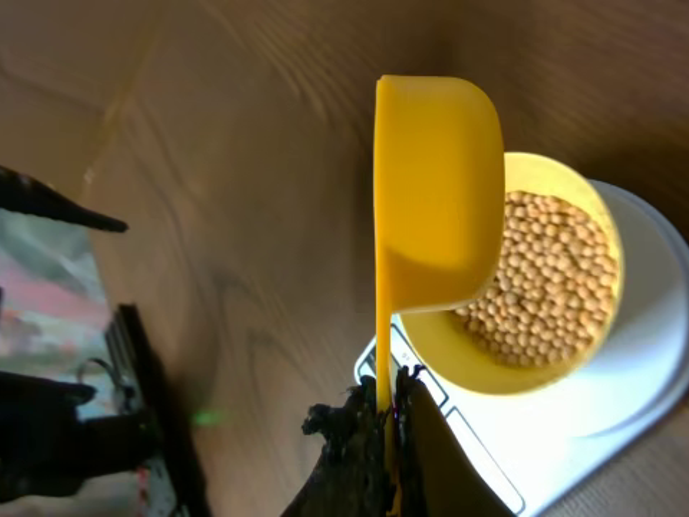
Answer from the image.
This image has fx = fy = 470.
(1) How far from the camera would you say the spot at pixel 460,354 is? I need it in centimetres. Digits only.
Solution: 25.2
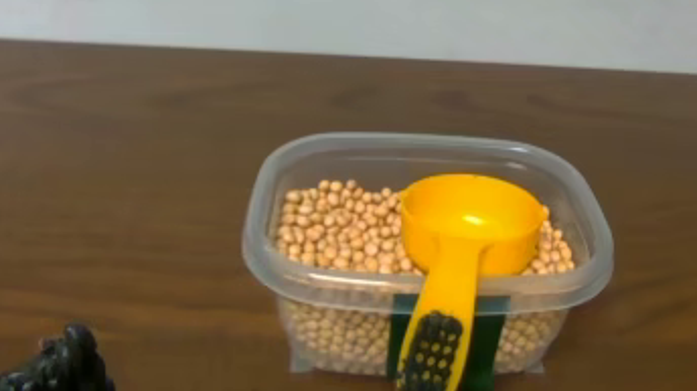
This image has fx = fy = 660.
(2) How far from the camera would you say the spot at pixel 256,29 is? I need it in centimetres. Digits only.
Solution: 59.9
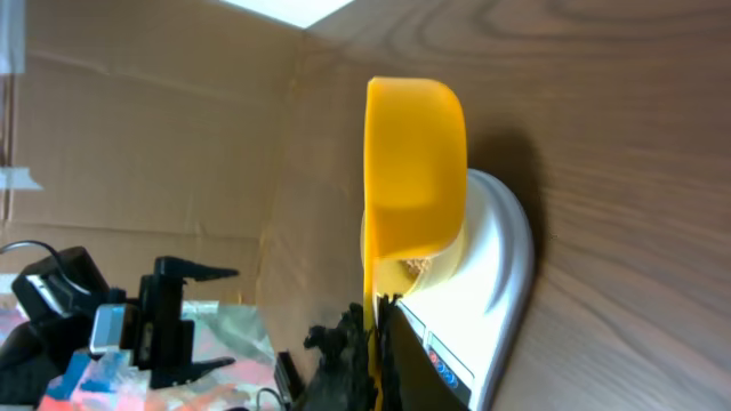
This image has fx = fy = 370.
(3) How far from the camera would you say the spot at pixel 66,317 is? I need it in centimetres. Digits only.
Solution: 41.4
